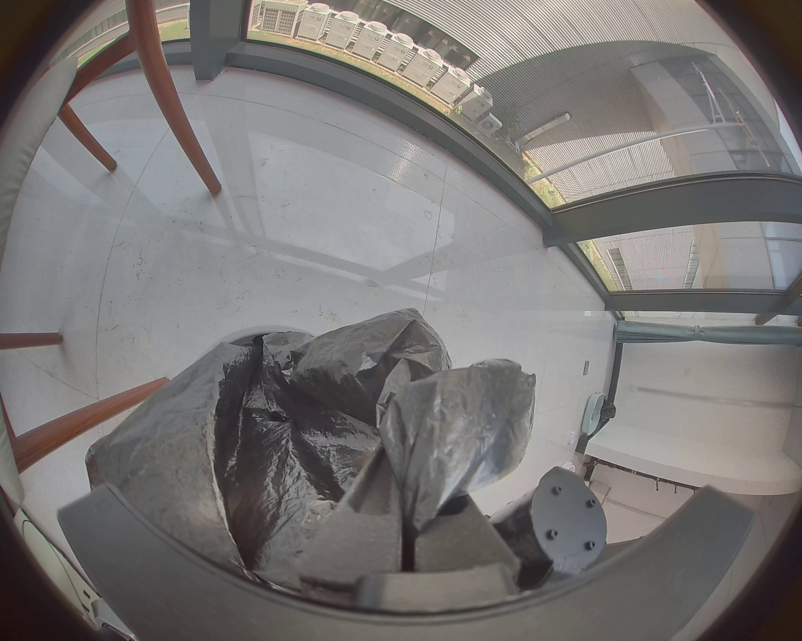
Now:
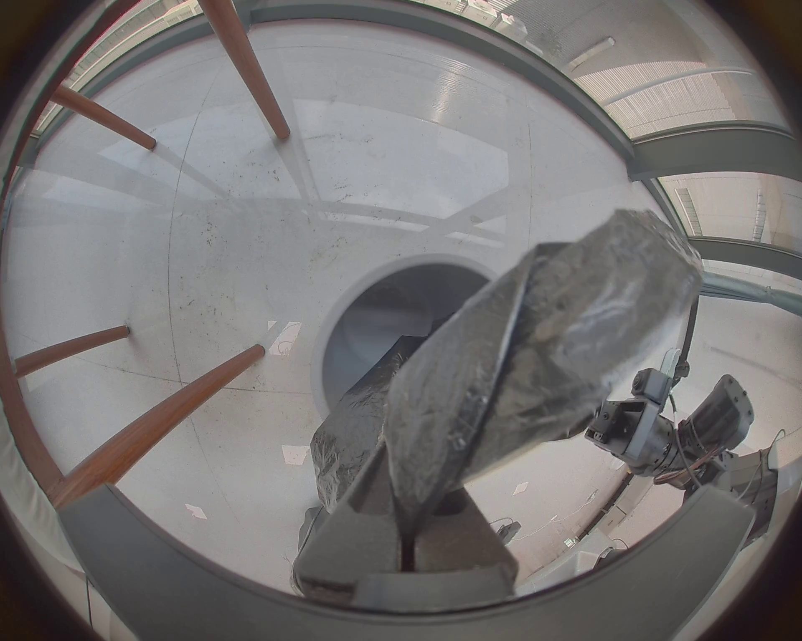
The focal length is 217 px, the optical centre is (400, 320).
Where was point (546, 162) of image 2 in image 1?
[455, 232]
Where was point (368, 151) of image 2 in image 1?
[284, 215]
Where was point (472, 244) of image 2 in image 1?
[367, 306]
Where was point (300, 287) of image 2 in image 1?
[205, 330]
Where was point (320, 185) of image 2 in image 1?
[236, 241]
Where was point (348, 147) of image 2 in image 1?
[267, 209]
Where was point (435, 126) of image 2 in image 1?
[349, 197]
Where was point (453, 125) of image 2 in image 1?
[366, 197]
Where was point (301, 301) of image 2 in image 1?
[205, 343]
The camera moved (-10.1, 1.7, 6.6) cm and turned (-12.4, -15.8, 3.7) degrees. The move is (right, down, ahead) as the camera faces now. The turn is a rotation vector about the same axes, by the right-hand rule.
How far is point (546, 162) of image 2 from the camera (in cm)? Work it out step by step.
In image 1: (455, 232)
Lens distortion: too large to triangulate
Depth by eye ~ 47.8 cm
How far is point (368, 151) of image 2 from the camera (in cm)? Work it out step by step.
In image 1: (284, 215)
Lens distortion: too large to triangulate
Depth by eye ~ 36.5 cm
